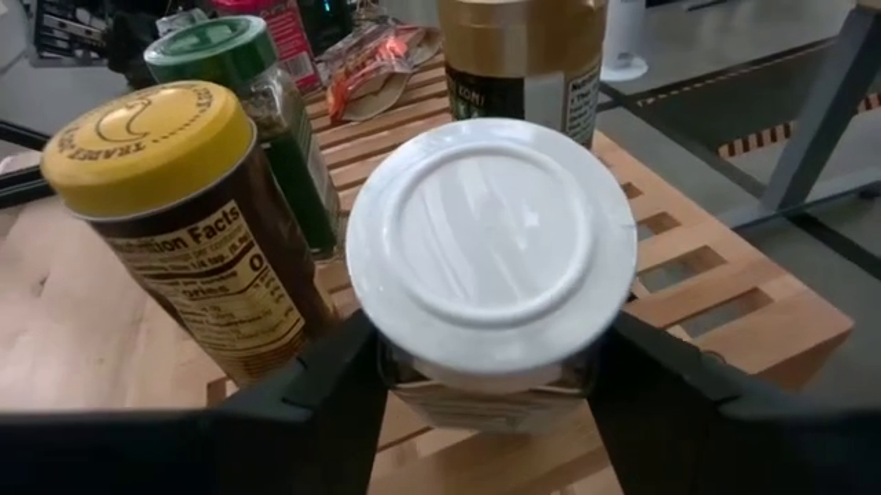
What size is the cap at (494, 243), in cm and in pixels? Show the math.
Physical size ~ 5.0 cm
Edge pixels: (393, 342), (589, 153)
Apparent size = sqrt((589 - 393)**2 + (342 - 153)**2) = 272 px
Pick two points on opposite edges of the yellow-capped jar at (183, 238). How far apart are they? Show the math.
Physical size ~ 4.6 cm
Edge pixels: (135, 275), (269, 172)
Apparent size = sqrt((269 - 135)**2 + (275 - 172)**2) = 169 px
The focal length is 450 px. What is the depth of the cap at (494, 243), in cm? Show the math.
Distance = focal length * physical size / apparent size = 450 * 5.0 / 272 = 8.3 cm
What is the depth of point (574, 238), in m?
0.076
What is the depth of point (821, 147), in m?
1.175
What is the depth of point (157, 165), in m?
0.101
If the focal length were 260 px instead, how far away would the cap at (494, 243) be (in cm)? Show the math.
Distance = focal length * physical size / apparent size = 260 * 5.0 / 272 = 4.8 cm
